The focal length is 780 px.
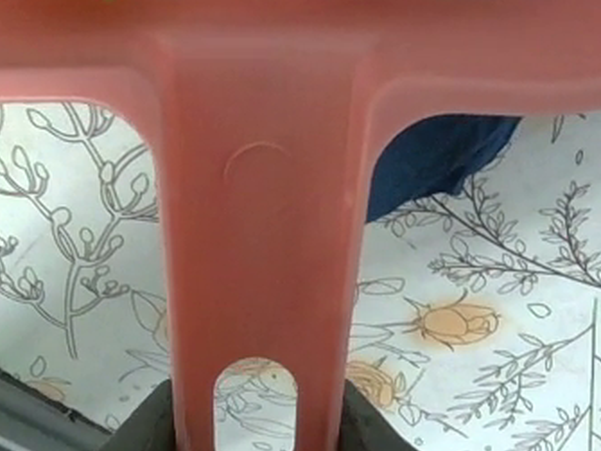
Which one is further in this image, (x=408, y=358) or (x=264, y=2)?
(x=408, y=358)

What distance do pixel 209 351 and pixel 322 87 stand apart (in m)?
0.041

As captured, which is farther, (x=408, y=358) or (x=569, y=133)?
(x=408, y=358)

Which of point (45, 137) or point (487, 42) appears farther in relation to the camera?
point (45, 137)

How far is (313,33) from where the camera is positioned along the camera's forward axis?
0.306 ft

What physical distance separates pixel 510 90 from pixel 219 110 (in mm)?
35

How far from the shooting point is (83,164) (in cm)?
16.2

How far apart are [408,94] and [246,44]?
2.1cm

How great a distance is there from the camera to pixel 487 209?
172 millimetres

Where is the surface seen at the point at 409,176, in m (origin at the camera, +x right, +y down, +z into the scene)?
(0.019, -0.008, 0.139)

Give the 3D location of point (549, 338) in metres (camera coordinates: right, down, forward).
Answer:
(0.065, 0.030, 0.204)

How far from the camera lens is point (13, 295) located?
0.623 feet

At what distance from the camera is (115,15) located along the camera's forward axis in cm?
9.8

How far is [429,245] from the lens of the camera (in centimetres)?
17.9

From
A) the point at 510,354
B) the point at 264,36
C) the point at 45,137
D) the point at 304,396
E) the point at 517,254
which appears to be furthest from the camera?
the point at 510,354

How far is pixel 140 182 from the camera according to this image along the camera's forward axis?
16.6 centimetres

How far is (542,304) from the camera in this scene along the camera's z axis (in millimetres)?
195

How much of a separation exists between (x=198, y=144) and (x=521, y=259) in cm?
10.9

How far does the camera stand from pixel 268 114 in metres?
0.096

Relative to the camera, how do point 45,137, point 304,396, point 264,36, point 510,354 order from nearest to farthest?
point 264,36 → point 304,396 → point 45,137 → point 510,354

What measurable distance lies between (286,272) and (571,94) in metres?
0.041

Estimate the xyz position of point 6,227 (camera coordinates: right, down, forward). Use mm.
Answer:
(-67, 0, 174)

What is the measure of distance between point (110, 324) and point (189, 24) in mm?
120
